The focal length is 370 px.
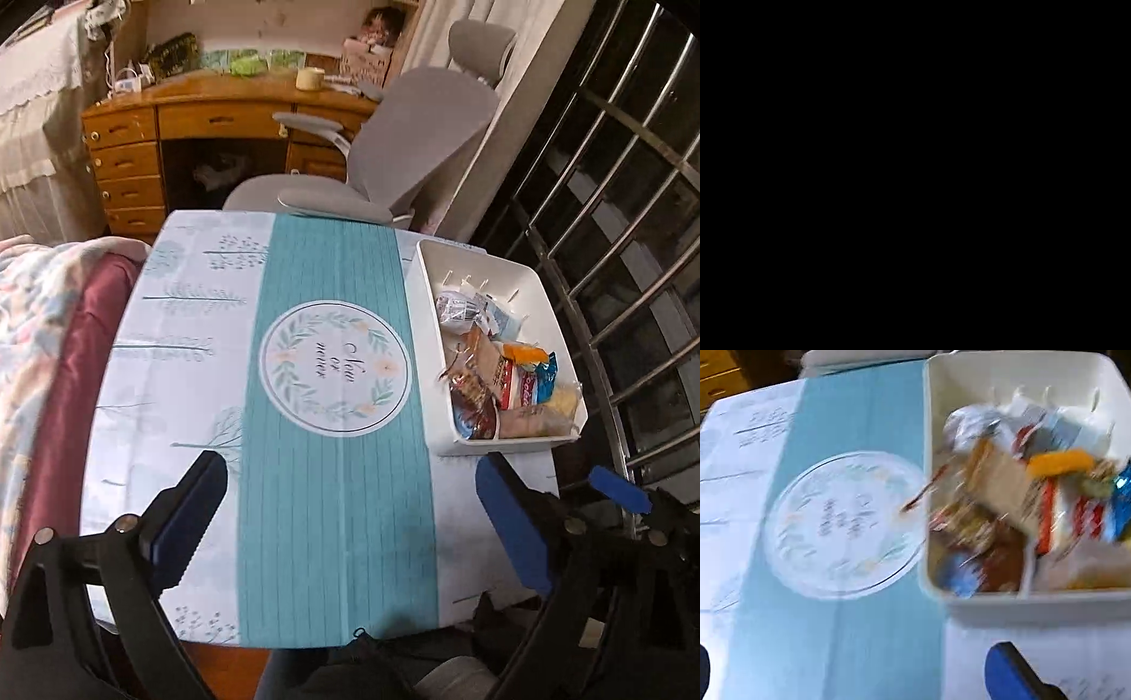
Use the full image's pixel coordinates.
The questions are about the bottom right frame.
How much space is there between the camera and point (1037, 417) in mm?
424

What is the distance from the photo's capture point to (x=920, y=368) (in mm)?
572

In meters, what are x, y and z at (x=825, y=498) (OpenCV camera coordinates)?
(-0.111, -0.033, 0.447)

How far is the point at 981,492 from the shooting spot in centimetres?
31.2

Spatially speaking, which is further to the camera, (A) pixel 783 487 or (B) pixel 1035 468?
(A) pixel 783 487

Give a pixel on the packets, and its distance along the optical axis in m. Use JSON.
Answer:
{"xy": [1045, 513], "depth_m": 0.318}

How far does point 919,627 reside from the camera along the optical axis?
0.347 meters

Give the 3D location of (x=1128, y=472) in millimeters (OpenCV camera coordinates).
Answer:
(209, -52, 313)

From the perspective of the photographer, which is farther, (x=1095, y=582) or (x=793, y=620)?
(x=793, y=620)

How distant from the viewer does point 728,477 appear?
1.639ft

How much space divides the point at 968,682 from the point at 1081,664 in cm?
11.0

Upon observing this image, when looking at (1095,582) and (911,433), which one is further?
(911,433)

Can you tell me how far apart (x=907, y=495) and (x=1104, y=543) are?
0.242m

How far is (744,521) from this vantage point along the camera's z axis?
1.467ft

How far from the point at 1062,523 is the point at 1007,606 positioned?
91 millimetres

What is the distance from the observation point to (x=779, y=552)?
414 millimetres

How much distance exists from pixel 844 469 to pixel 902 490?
0.287 ft

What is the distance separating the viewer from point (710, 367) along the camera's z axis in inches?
47.41
